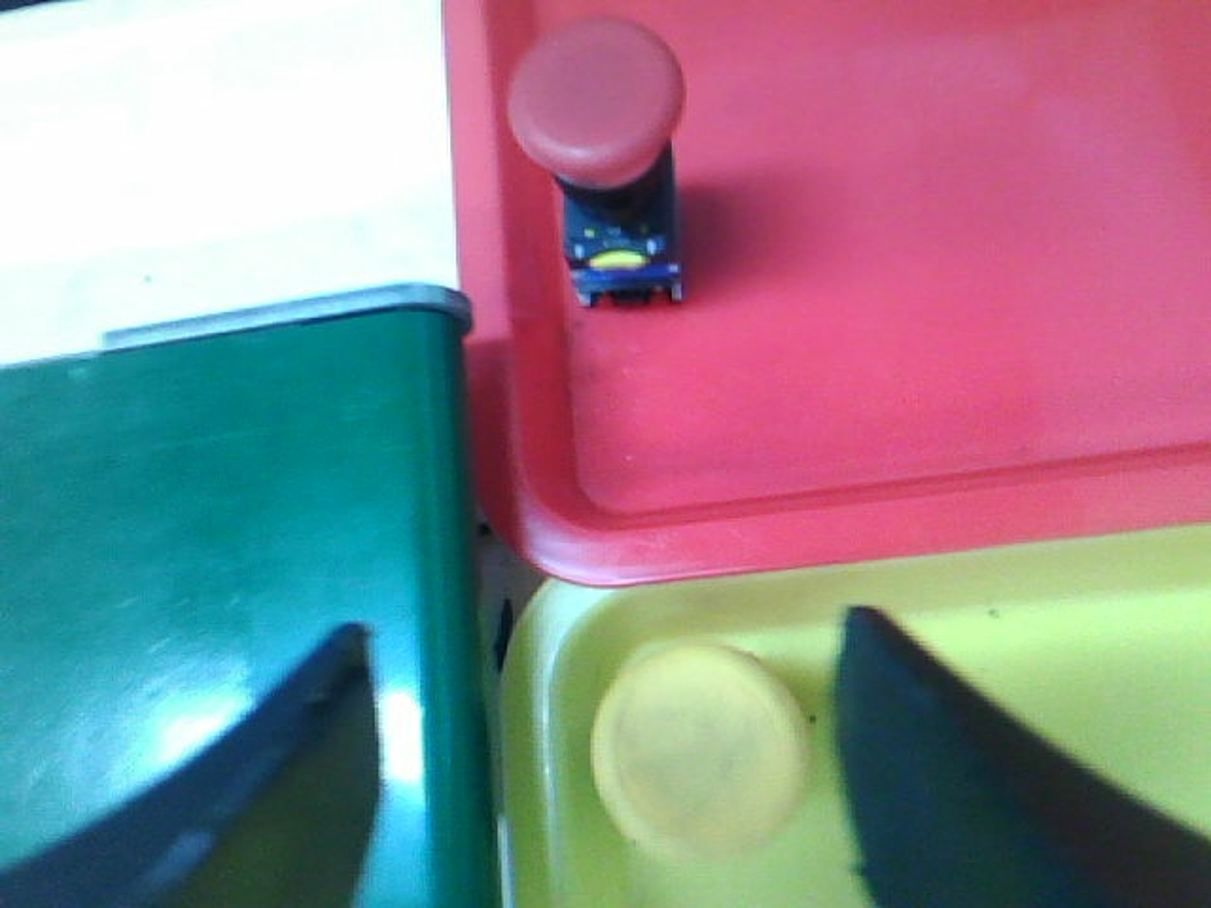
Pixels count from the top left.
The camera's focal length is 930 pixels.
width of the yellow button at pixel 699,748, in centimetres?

approximately 3.8 centimetres

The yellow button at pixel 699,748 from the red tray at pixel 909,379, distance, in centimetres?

approximately 13.4 centimetres

